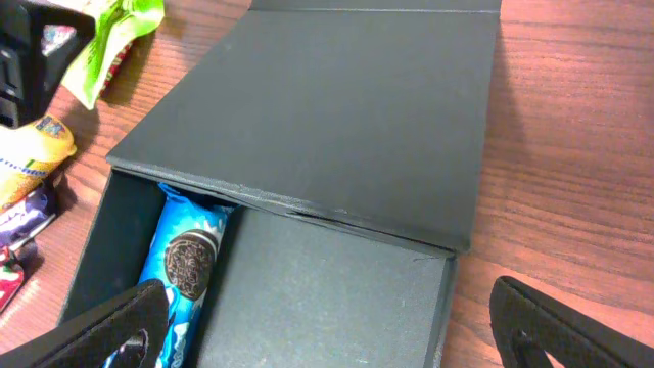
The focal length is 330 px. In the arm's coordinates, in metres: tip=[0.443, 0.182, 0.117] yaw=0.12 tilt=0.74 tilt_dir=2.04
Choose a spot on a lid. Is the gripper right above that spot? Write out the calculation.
Lid: at (321, 121)
Spot straight below the gripper: (383, 285)
Error right in the picture ≈ -0.024 m
Error up in the picture ≈ 0.093 m
Picture right, in the arm's axes = (cos(yaw), sin(yaw)) = (cos(0.12), sin(0.12)) = (0.993, 0.120)
Picture up, in the arm's axes = (-sin(yaw), cos(yaw)) = (-0.120, 0.993)
Move = error right × picture right + error up × picture up = -0.024 × (0.993, 0.120) + 0.093 × (-0.120, 0.993) = (-0.035, 0.089) m
Target = tip + move = (0.443, 0.182) + (-0.035, 0.089) = (0.408, 0.271) m
Distance to move = √((-0.035)² + 0.089²) = 0.096 m
Lined up (within 0.02 m)? 0.096 ≥ 0.02, so no
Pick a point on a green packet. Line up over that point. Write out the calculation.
Green packet: at (128, 18)
Spot straight below the gripper: (383, 285)
Error right in the picture ≈ -0.223 m
Error up in the picture ≈ 0.235 m
Picture right, in the arm's axes = (cos(yaw), sin(yaw)) = (cos(0.12), sin(0.12)) = (0.993, 0.120)
Picture up, in the arm's axes = (-sin(yaw), cos(yaw)) = (-0.120, 0.993)
Move = error right × picture right + error up × picture up = -0.223 × (0.993, 0.120) + 0.235 × (-0.120, 0.993) = (-0.250, 0.207) m
Target = tip + move = (0.443, 0.182) + (-0.250, 0.207) = (0.193, 0.389) m
Distance to move = √((-0.250)² + 0.207²) = 0.325 m
Lined up before moving (within 0.02 m)? 0.325 ≥ 0.02, so no
